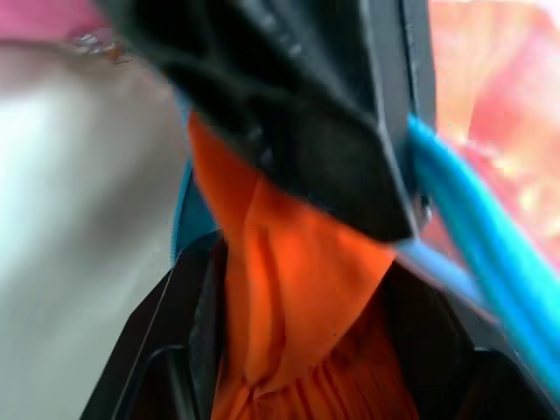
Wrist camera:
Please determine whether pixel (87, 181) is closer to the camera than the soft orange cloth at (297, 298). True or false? false
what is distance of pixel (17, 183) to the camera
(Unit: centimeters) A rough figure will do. 11 centimeters
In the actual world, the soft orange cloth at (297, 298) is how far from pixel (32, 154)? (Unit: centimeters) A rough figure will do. 10 centimeters
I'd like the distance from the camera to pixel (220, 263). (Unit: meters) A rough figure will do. 0.08 meters
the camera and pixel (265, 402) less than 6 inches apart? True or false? true
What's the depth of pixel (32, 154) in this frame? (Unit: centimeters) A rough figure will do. 11 centimeters
